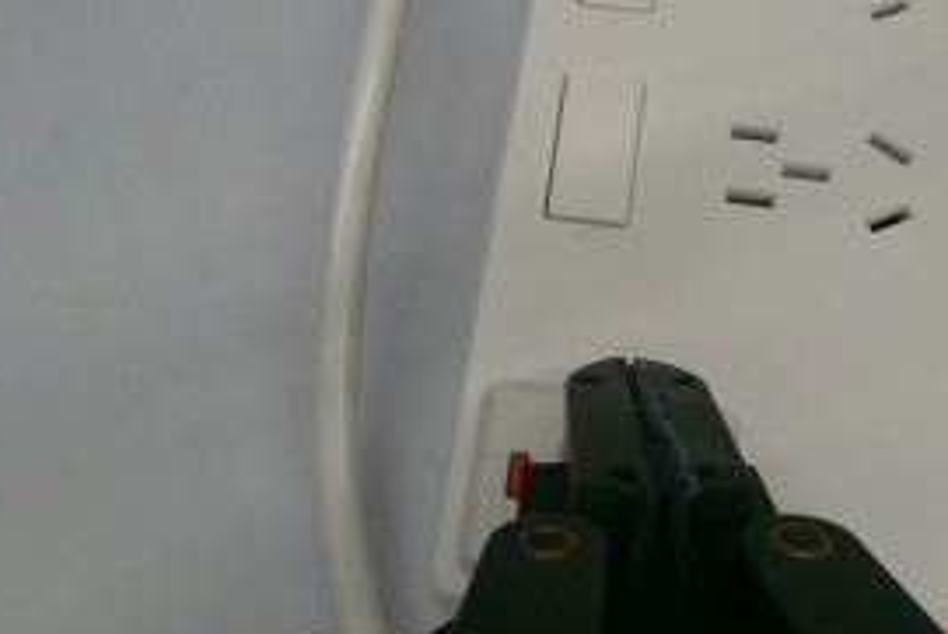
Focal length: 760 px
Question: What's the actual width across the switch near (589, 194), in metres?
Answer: 0.013

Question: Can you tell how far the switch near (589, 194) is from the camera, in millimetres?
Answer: 124

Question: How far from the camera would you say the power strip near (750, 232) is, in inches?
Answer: 4.8

